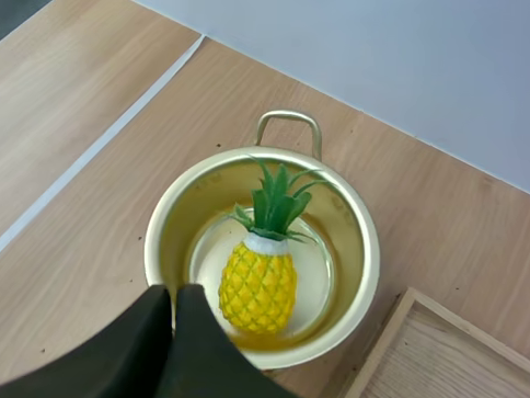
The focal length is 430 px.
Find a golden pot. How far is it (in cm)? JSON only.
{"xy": [192, 238], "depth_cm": 36.7}
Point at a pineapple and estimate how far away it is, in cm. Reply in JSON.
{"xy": [257, 288], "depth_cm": 29.2}
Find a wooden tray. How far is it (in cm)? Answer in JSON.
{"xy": [437, 384], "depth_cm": 30.5}
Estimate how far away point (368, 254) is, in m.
0.291
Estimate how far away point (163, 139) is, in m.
0.439
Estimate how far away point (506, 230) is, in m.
0.365
